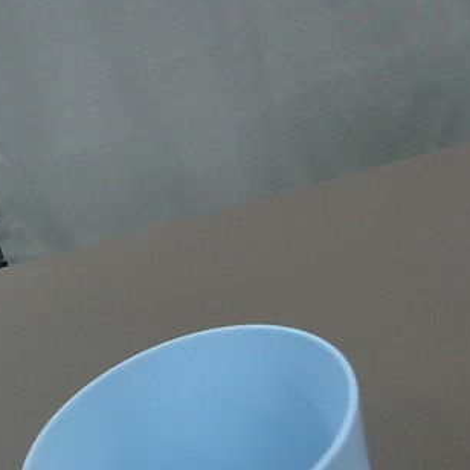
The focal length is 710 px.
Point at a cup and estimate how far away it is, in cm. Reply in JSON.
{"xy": [212, 461], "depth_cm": 19.8}
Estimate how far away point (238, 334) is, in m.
0.187
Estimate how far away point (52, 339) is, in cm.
42.7
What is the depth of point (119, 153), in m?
1.139
